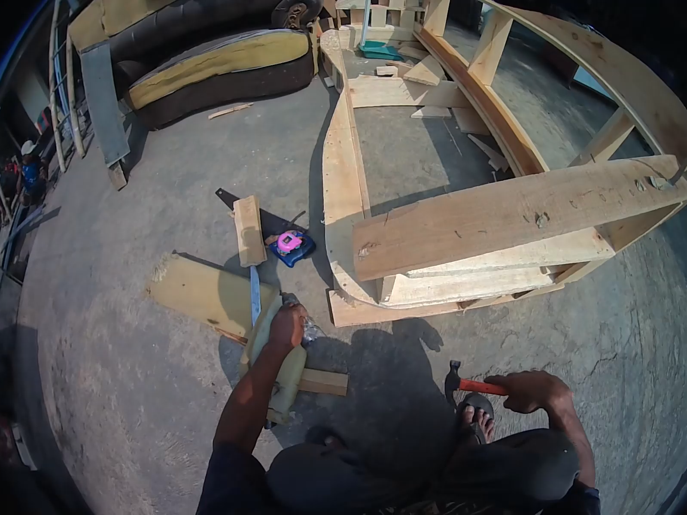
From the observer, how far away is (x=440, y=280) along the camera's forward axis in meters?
0.541

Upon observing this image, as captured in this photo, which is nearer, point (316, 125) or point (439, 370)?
point (439, 370)

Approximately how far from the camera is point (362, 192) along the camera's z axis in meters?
0.671

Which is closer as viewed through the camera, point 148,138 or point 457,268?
point 457,268

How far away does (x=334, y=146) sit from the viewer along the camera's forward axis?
2.463ft

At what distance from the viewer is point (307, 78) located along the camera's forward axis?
111.1 cm

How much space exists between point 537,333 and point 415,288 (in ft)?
1.609

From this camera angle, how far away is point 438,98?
96.6 cm

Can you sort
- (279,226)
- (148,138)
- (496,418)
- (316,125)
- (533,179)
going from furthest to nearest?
(148,138)
(316,125)
(279,226)
(496,418)
(533,179)

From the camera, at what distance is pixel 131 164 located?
1.068 meters

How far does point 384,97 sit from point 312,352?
1.033 metres

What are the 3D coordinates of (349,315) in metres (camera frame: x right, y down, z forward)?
(0.015, 0.150, 0.669)

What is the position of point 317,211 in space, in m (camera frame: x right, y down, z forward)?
(-0.085, -0.145, 0.830)

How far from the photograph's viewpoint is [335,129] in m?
0.780

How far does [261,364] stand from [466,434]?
1.740 feet

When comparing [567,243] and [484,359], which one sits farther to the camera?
[484,359]

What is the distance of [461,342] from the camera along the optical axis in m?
0.647

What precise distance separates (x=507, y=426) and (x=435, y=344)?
13.93 inches

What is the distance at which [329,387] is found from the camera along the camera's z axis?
0.597m

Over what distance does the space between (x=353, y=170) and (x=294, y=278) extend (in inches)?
13.69

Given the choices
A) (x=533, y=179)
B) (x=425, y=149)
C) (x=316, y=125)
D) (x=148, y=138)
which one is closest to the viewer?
(x=533, y=179)

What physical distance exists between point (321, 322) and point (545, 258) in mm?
564

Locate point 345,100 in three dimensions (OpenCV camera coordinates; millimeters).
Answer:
(2, -574, 841)
